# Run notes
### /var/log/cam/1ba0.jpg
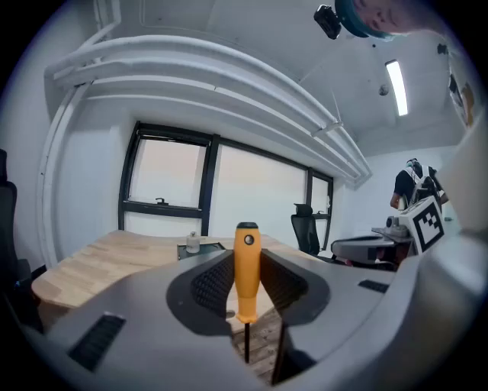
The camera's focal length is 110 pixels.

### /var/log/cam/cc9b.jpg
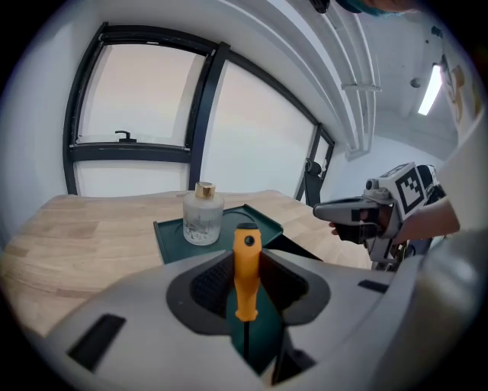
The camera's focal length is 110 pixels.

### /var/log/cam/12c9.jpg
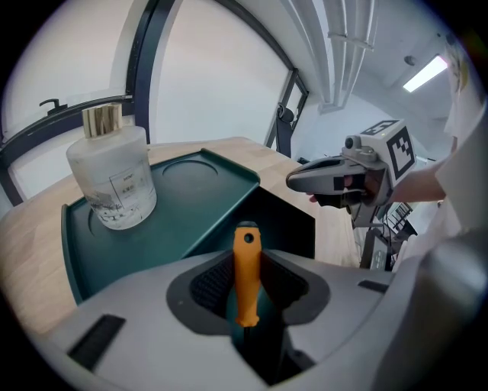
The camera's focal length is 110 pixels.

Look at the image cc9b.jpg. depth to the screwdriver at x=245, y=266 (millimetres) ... 101
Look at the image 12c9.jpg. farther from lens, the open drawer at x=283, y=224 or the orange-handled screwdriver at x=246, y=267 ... open drawer
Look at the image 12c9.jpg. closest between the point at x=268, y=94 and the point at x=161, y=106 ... point at x=161, y=106
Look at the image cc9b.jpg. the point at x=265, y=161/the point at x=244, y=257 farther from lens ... point at x=265, y=161
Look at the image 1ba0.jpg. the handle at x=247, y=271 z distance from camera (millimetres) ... 103
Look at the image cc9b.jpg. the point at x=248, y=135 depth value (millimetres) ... 924
